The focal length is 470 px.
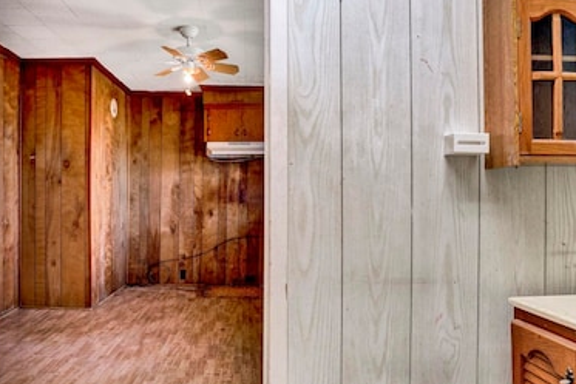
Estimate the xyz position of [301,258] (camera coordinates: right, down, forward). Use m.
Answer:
(0.04, 0.20, 1.43)

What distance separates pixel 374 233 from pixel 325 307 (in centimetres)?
27

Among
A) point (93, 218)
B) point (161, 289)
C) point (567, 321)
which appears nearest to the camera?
point (567, 321)

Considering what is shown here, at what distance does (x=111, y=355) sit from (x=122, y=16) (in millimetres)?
2497

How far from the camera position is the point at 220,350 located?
3.56 m

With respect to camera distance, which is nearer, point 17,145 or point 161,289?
point 17,145

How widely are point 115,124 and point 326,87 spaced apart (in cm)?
470

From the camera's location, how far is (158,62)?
15.5 ft

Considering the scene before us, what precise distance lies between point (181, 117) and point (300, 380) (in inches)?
207

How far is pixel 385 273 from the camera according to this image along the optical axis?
145 centimetres

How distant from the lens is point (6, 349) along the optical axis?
3486 mm

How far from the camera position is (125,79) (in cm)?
549

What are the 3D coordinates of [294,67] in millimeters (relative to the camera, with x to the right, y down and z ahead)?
(18, -380, 1428)

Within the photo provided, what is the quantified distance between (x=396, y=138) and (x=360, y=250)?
37 cm

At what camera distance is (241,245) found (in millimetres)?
6235

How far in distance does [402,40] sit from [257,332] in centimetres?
318

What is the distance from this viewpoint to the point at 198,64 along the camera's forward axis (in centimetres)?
409

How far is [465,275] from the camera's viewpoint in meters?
1.48

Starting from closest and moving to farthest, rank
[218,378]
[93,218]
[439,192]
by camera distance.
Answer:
[439,192] → [218,378] → [93,218]

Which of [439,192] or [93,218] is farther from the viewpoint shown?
[93,218]

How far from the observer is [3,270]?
4.41m

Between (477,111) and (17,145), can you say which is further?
(17,145)

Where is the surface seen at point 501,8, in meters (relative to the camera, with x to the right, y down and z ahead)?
(0.62, -0.54, 1.39)
